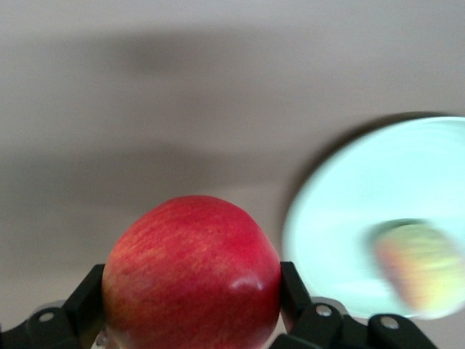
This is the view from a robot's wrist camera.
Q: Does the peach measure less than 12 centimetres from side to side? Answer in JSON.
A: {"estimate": true}
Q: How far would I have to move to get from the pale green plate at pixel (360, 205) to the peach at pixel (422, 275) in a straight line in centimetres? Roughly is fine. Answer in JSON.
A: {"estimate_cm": 7}
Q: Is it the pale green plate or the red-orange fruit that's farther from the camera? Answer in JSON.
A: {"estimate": "pale green plate"}
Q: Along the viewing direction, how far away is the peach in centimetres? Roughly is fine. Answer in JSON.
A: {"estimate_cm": 27}
